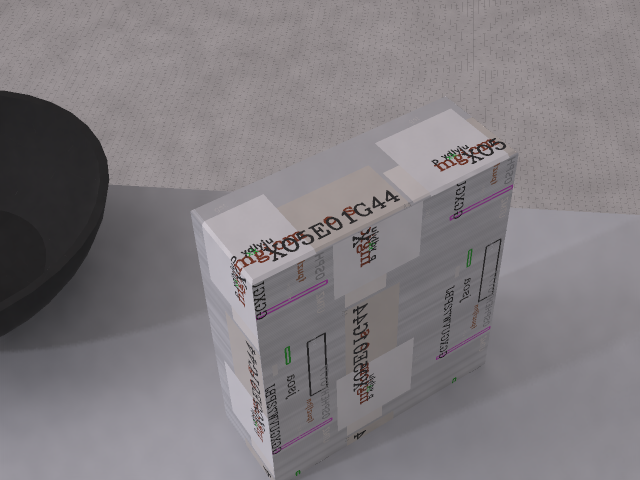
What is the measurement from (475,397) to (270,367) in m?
0.085

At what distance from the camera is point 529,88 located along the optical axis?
157.7 cm

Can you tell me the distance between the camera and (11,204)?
342 mm

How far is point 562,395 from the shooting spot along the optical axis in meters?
0.284

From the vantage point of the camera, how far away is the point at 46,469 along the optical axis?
27.1 centimetres

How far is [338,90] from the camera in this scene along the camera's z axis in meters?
1.588

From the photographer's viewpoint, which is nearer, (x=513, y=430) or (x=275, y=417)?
(x=275, y=417)

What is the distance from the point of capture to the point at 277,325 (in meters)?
0.217

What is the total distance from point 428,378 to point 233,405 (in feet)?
0.189

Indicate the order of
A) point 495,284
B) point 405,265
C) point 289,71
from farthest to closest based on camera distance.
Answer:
point 289,71, point 495,284, point 405,265

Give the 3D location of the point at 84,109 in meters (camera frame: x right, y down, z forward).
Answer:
(-0.395, -0.219, 1.572)

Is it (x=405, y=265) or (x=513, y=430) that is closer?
(x=405, y=265)

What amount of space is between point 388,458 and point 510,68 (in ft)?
4.688

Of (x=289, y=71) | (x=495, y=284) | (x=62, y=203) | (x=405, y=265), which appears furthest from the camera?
(x=289, y=71)

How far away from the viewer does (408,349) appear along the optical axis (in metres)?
0.259

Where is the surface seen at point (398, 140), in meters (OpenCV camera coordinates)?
(0.020, -0.025, 0.234)

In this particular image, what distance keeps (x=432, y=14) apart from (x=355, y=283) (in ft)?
5.223

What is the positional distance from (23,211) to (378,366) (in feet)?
0.512

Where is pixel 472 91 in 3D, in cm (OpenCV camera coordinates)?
(25.6, -25.0, 157.6)

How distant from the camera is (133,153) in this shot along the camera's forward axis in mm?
1488

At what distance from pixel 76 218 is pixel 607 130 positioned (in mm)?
1302

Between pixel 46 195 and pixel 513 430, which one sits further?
pixel 46 195

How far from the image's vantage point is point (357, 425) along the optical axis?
0.269 metres
